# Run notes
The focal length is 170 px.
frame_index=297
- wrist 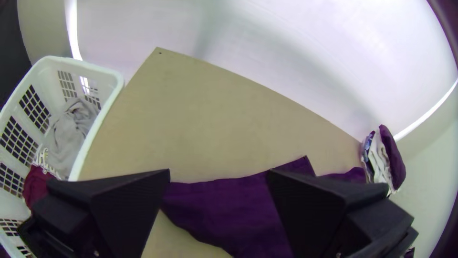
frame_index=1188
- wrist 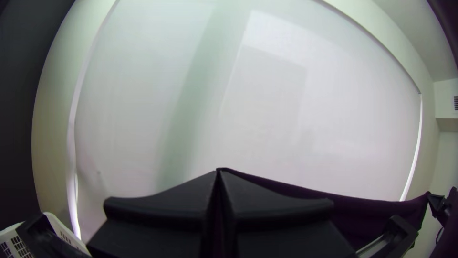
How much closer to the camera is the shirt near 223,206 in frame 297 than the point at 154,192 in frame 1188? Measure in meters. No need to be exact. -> 0.29 m
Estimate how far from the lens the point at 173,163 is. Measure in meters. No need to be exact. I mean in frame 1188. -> ~0.54 m
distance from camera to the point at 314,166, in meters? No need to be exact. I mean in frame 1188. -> ~0.50 m
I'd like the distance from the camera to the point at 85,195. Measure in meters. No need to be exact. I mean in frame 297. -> ~0.04 m
